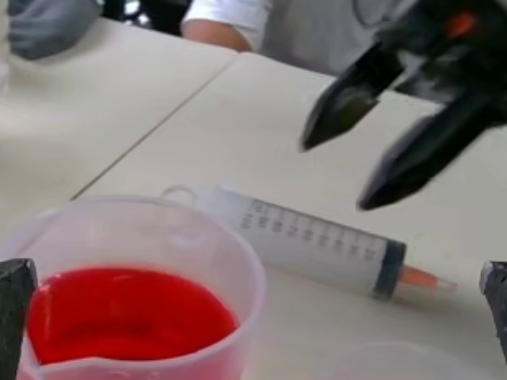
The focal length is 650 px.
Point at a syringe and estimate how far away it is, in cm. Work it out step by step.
Location: (302, 244)
Opposite edges: (315, 278), (332, 223)
Size in the image = √((332 - 315)² + (278 - 223)²) = 58 px
True size ≈ 3.5 cm
Distance = focal length × true size / size in the image = 650 × 3.5 / 58 = 39.2 cm
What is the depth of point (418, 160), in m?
0.29
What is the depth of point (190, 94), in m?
0.61
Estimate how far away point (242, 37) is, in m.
0.88
